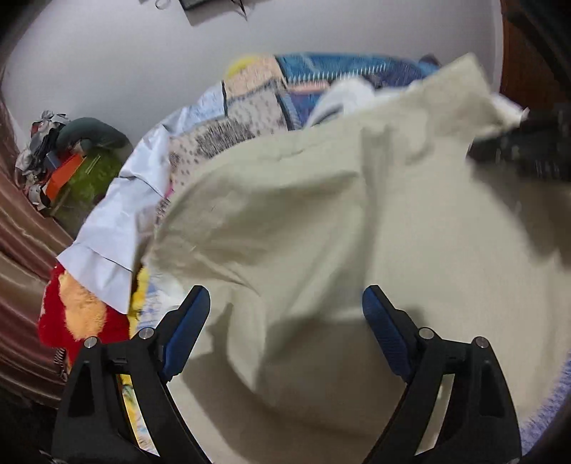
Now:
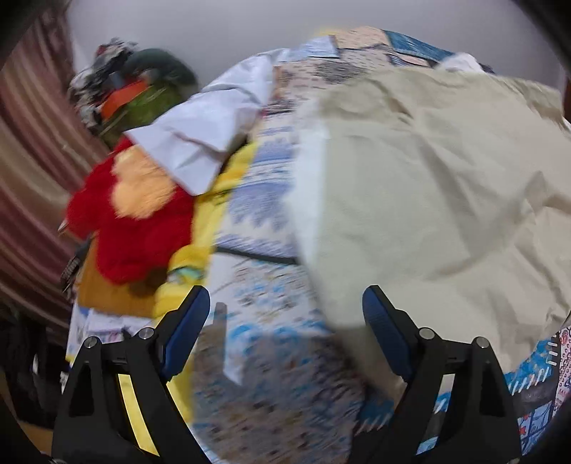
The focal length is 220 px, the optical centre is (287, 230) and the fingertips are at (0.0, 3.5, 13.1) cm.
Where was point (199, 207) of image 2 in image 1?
[130, 320]
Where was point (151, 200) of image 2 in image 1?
[93, 325]
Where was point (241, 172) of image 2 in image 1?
[144, 296]
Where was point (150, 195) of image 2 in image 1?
[91, 320]
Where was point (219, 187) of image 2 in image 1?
[135, 307]
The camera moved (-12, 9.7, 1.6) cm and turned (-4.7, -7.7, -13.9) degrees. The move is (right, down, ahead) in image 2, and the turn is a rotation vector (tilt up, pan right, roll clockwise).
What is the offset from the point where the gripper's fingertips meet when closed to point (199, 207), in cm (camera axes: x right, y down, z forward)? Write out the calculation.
Match in image 1: (130, 320)
Lens distortion: too large to triangulate
Estimated depth: about 28.8 cm
Right of the camera: about -12.3 cm
Down from the camera: about -3.1 cm
From the fingertips = (right, down, depth) - fingertips = (-12.3, -3.1, 28.8) - (0.0, 3.5, 13.1) = (-12.3, -6.6, 15.7) cm
Would closing now pinch that exact spot? no
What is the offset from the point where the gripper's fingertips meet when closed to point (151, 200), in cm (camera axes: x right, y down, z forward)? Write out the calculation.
Match in image 1: (93, 325)
Lens distortion: too large to triangulate
Estimated depth: about 25.9 cm
Right of the camera: about -18.8 cm
Down from the camera: about -4.1 cm
From the fingertips = (right, down, depth) - fingertips = (-18.8, -4.1, 25.9) - (0.0, 3.5, 13.1) = (-18.8, -7.6, 12.8) cm
Would closing now pinch that exact spot? no
